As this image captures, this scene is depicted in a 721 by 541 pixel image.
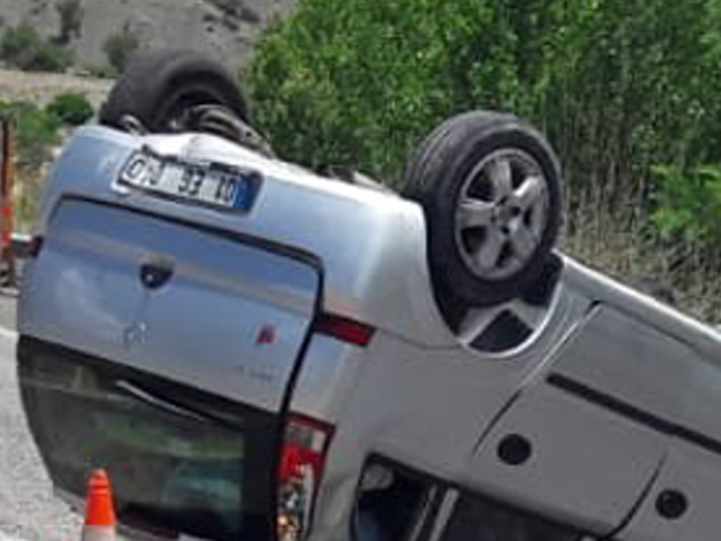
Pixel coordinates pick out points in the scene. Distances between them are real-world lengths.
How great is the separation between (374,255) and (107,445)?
132cm

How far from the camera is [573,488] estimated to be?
808 cm

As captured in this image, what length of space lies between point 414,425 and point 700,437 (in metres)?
1.23

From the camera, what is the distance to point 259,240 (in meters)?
7.70

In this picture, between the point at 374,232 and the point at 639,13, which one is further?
the point at 639,13

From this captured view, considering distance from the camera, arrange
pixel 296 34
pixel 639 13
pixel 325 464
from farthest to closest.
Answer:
pixel 296 34 → pixel 639 13 → pixel 325 464

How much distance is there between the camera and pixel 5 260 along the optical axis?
93.7 ft

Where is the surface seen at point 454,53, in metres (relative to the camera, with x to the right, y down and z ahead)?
(1.02, -2.35, 27.05)

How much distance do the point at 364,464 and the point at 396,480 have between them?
0.98 ft

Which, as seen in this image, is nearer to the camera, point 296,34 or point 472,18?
point 472,18

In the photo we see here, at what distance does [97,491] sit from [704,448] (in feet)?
6.92

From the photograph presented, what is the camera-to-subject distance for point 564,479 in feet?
26.4

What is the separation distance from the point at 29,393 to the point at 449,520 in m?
1.58

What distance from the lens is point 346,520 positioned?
7.68 m

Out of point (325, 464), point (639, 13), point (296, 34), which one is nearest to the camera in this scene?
point (325, 464)

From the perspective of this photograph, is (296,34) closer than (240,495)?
No

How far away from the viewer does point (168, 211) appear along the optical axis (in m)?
8.02

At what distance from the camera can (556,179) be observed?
7.92 metres

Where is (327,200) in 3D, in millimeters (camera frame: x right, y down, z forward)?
(-101, -215, 7655)

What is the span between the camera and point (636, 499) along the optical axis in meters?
8.26

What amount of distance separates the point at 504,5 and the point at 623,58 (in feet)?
8.22

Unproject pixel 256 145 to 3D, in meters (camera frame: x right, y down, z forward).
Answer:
(-0.36, -0.43, 8.61)

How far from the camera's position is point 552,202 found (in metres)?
7.90
